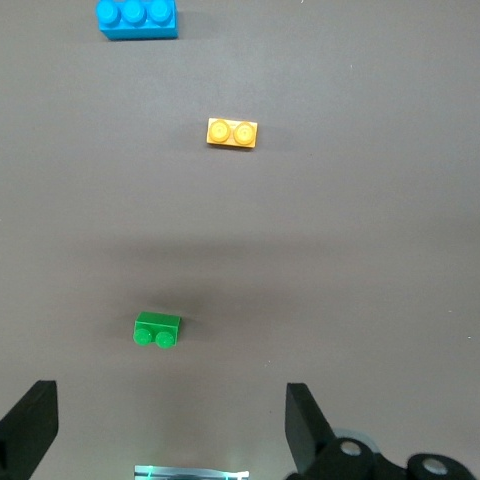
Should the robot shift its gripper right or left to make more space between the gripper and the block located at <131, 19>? right
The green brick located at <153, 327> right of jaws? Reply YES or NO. NO
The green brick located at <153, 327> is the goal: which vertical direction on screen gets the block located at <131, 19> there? down
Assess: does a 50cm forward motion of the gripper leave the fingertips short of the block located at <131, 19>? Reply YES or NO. NO
